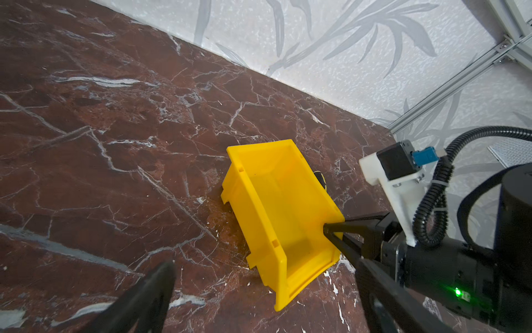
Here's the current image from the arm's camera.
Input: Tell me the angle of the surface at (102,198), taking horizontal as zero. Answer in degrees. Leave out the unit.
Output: 0
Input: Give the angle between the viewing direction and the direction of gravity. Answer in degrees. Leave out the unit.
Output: 43
